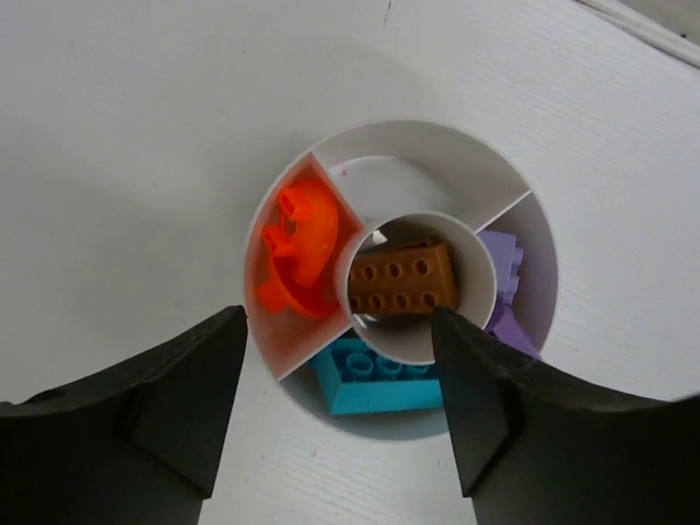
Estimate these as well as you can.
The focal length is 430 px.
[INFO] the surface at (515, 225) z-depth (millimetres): 211
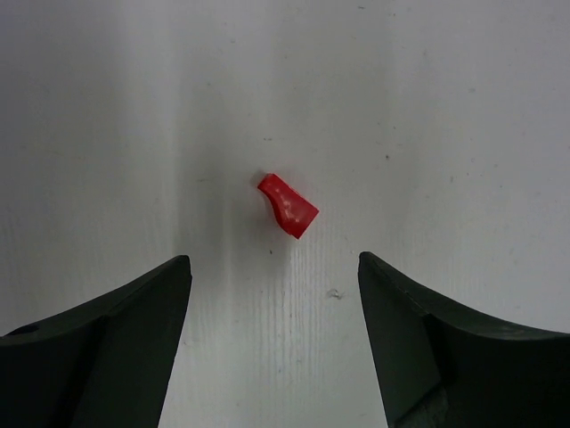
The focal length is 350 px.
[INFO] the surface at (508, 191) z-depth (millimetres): 235
